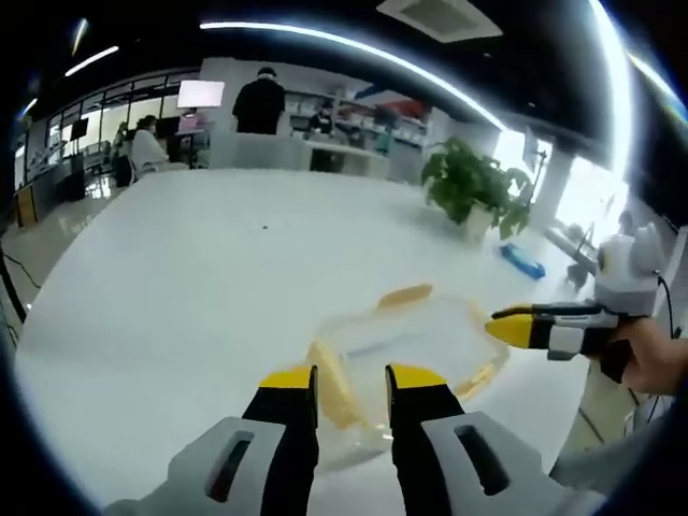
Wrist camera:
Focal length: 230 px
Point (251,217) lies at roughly 45.1 centimetres from the camera.
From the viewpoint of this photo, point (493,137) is 429.0 centimetres away.
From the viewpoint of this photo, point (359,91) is 417.9 centimetres away.
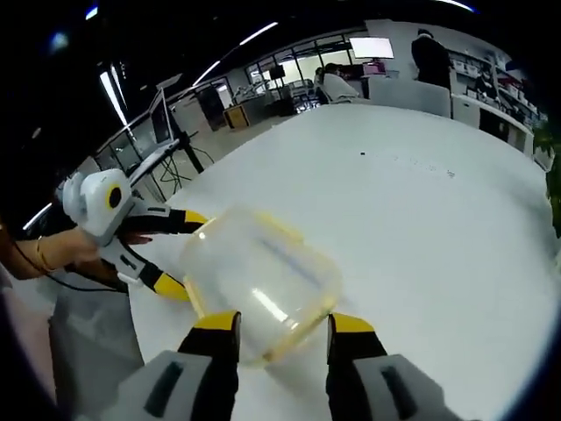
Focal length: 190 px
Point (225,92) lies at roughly 477.0 centimetres from the camera.
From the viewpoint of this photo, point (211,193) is 45.0 centimetres away.
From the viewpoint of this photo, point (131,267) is 14.2 centimetres away.
